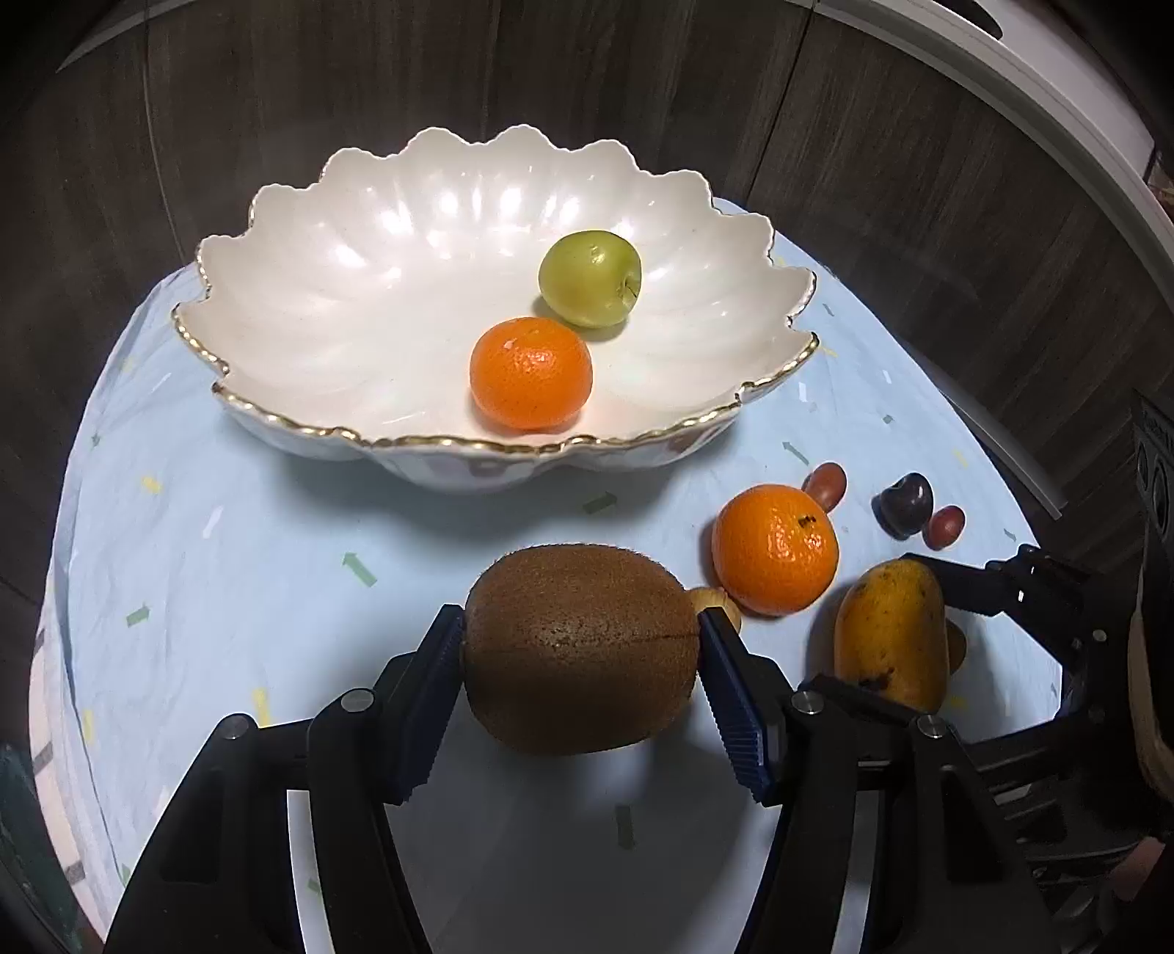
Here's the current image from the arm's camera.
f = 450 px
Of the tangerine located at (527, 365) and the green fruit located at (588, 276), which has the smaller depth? The tangerine is nearer the lens.
